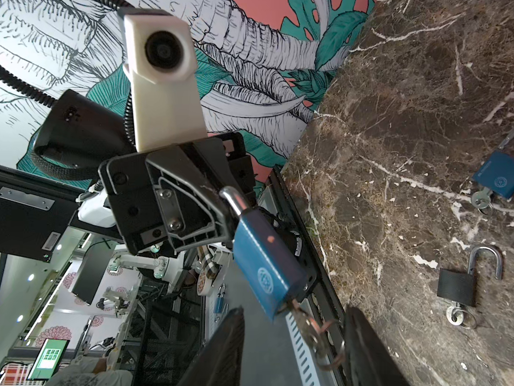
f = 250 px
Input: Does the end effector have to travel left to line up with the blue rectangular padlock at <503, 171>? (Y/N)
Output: N
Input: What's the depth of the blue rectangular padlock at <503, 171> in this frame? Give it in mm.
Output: 247 millimeters
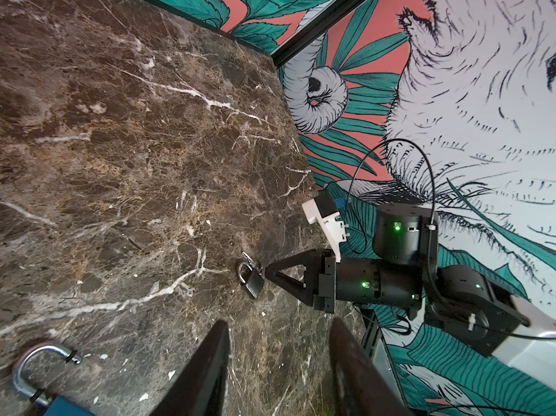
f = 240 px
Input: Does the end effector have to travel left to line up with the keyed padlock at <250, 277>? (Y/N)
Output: Y
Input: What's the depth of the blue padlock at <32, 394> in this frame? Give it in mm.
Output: 172 millimeters
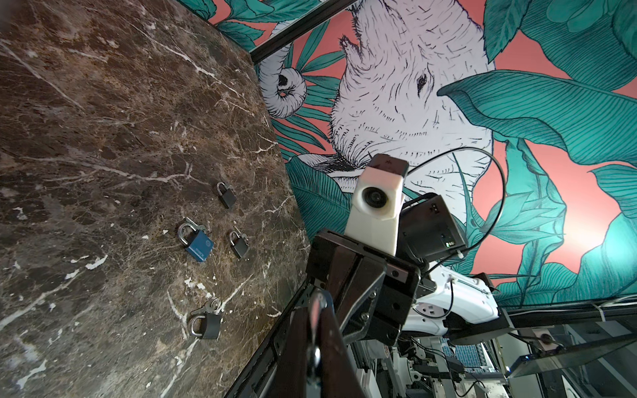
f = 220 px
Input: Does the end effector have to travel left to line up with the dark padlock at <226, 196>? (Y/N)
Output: Y
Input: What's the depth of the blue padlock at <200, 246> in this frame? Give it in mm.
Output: 363 millimeters
